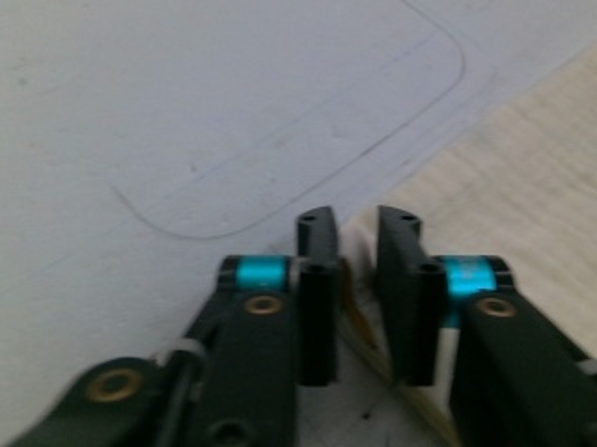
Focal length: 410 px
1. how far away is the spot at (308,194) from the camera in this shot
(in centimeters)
12.8 centimeters
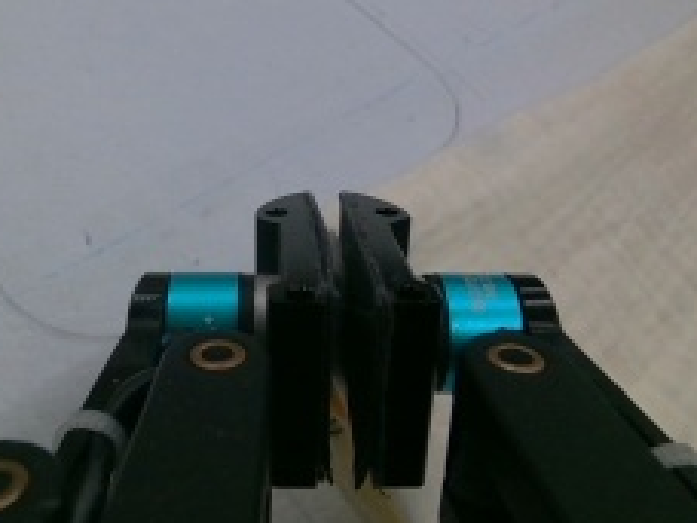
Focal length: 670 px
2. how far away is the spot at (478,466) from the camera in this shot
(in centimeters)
7.4 centimeters
